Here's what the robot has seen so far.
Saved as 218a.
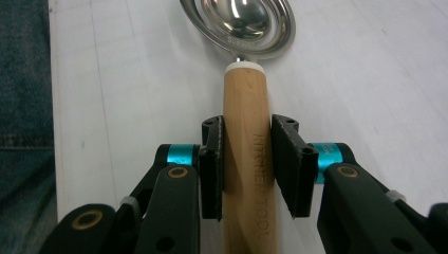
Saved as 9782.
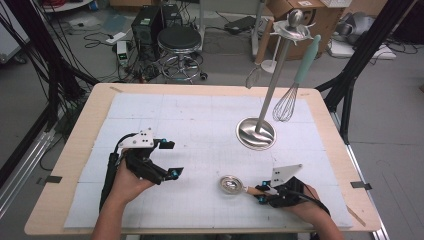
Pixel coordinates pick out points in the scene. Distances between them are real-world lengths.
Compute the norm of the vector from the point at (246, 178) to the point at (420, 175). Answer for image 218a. The distance from the point at (246, 178) to the point at (420, 175) is 8.7 centimetres.
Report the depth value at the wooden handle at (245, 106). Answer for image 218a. From where the picture was taken, the wooden handle at (245, 106) is about 9.2 centimetres away.
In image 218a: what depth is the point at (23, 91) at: Along the camera's viewing axis, the point at (23, 91) is 22.5 centimetres out.
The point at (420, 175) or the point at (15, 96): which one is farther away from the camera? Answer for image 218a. Of the point at (420, 175) and the point at (15, 96), the one with the larger depth is the point at (15, 96).
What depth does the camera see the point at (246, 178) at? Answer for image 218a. In camera coordinates, the point at (246, 178) has a depth of 8.0 centimetres.
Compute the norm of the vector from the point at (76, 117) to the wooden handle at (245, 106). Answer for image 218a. The actual distance between the point at (76, 117) and the wooden handle at (245, 106) is close to 9.1 centimetres.
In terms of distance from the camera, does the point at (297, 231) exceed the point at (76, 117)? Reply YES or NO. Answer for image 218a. NO
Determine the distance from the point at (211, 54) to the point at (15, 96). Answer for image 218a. The distance separating the point at (211, 54) and the point at (15, 96) is roughly 21.4 centimetres.
